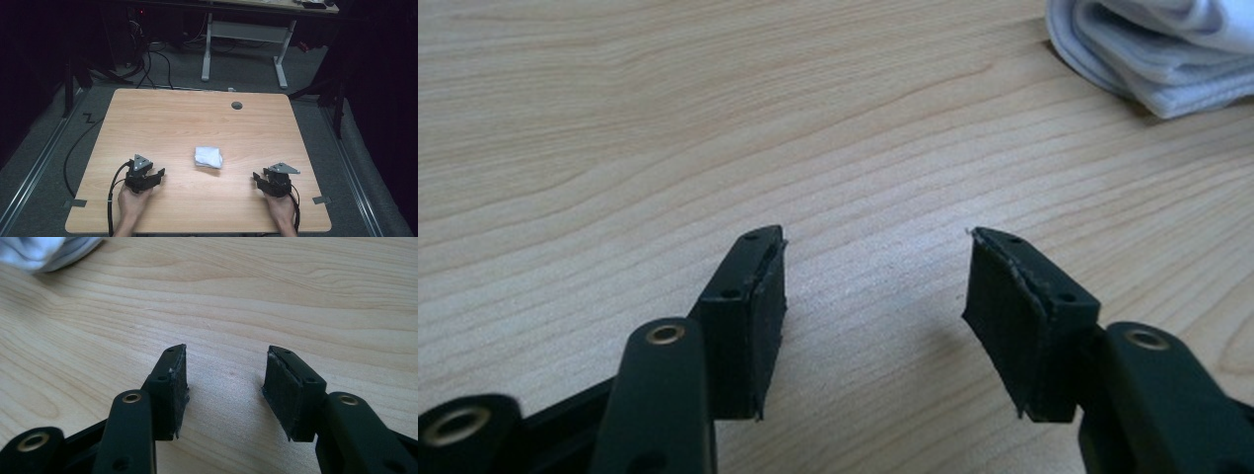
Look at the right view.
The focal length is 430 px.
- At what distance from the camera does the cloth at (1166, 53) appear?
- 14.7 centimetres or so.
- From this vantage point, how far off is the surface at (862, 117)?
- The camera is 15.4 centimetres from the surface at (862, 117).
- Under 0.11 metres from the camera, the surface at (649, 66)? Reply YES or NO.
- NO
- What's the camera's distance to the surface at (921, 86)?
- Maybe 16.6 centimetres.
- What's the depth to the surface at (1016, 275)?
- I'd estimate 7.7 centimetres.
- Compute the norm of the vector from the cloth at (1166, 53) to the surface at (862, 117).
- Just about 10.7 centimetres.
